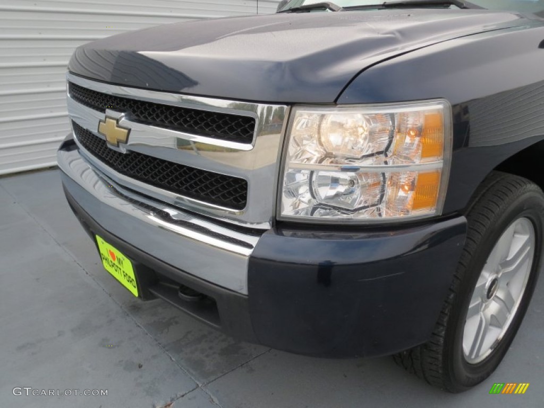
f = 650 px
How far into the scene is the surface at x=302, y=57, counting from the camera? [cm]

About 200.2 cm.

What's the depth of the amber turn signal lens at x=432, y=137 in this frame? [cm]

About 196.1 cm.

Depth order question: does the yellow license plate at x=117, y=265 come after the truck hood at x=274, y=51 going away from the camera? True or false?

True.

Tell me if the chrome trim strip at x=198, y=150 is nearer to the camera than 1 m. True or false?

False.

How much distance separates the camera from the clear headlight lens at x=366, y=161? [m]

About 1.962 m.

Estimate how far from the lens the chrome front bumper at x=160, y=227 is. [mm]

About 2255 mm.

